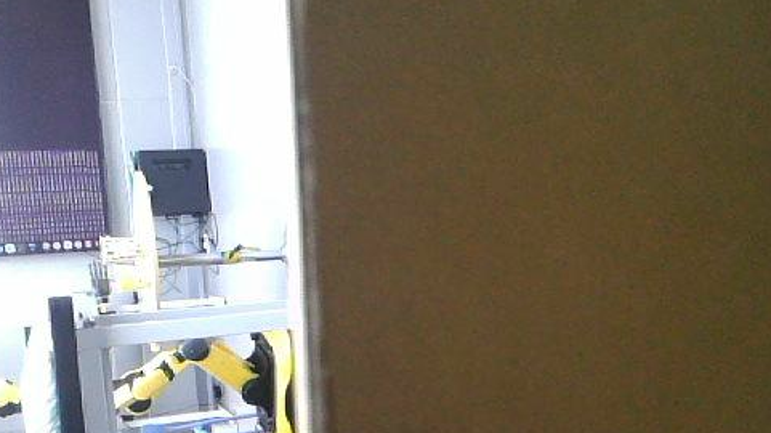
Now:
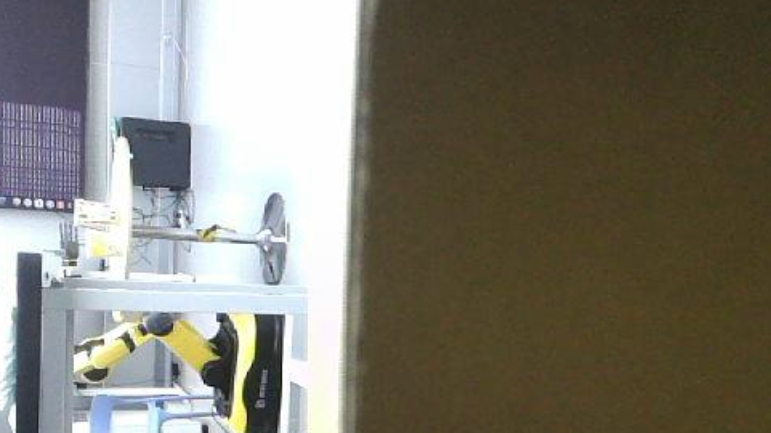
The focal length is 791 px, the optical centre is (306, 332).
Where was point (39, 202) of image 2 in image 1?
[67, 244]
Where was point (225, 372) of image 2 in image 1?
[265, 389]
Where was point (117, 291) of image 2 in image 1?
[150, 323]
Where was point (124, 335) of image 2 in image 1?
[162, 365]
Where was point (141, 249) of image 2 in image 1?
[171, 278]
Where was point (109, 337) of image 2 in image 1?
[148, 368]
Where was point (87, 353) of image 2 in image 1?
[128, 386]
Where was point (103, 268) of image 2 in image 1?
[136, 301]
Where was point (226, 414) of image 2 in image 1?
[271, 430]
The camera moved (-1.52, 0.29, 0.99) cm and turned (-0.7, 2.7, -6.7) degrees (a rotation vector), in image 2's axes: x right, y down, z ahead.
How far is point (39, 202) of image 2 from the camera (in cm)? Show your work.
Match in image 1: (67, 244)
Lens distortion: small
With the camera's turn undone = (67, 244) rotated by (0.7, -2.7, 6.7) degrees = (38, 203)
Shift in x = 38 - 39 = -1 px, too small to triangulate
Depth by eye ≈ 527.2 cm
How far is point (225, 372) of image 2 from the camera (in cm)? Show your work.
Match in image 1: (265, 389)
Lens distortion: small
With the camera's turn undone = (265, 389) rotated by (0.7, -2.7, 6.7) degrees = (222, 372)
Shift in x = 222 - 225 = -3 px, too small to triangulate
Depth by eye ≈ 352.5 cm
